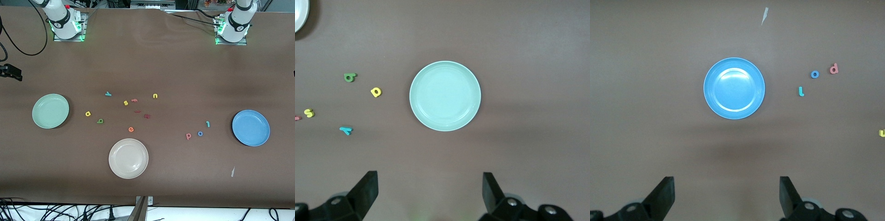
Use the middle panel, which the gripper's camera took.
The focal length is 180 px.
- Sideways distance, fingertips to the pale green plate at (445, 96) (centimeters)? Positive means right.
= 1.9
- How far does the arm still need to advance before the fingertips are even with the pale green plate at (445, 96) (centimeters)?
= 36.1
